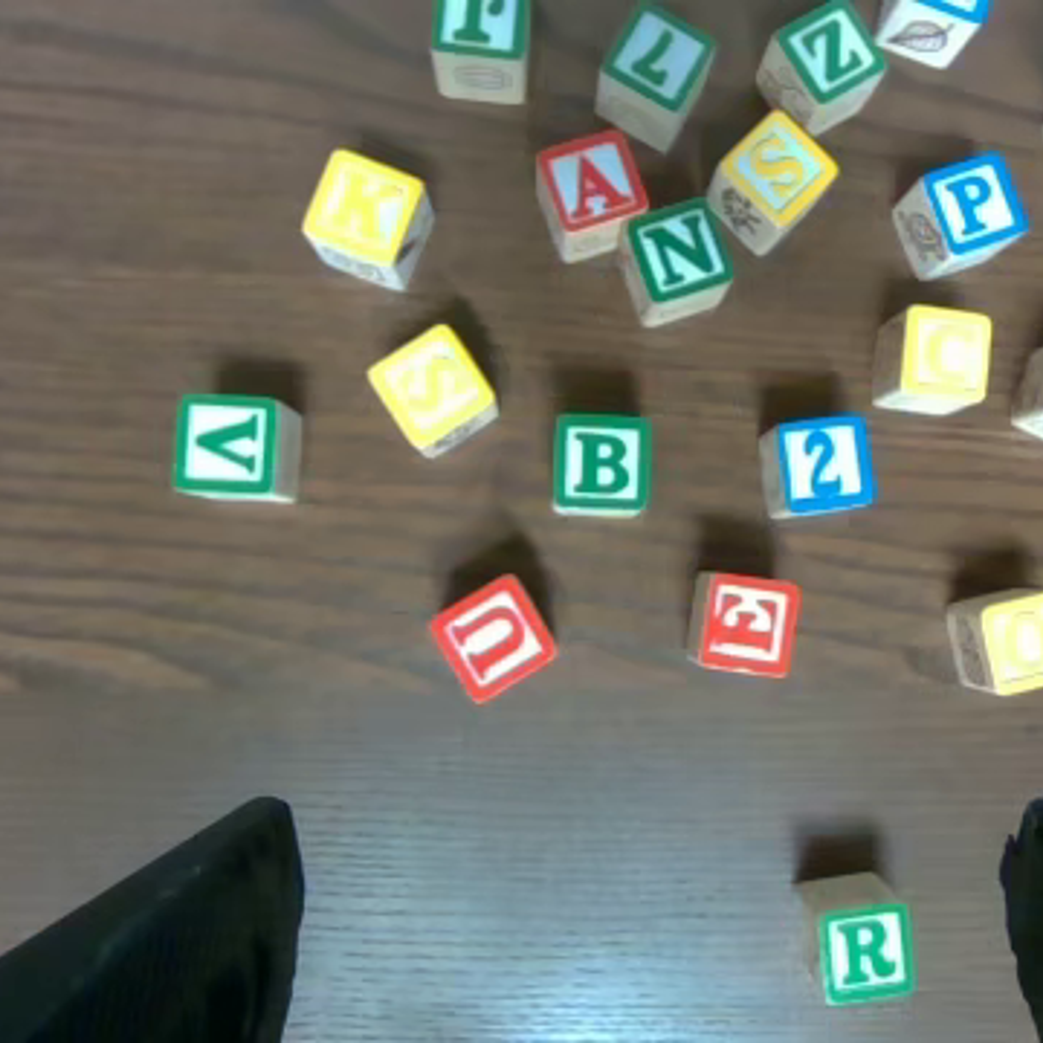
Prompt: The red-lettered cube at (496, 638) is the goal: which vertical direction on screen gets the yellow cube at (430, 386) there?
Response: Down.

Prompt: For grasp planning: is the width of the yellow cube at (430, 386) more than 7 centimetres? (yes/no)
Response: No.

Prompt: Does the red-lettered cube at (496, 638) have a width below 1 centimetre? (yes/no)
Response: No.

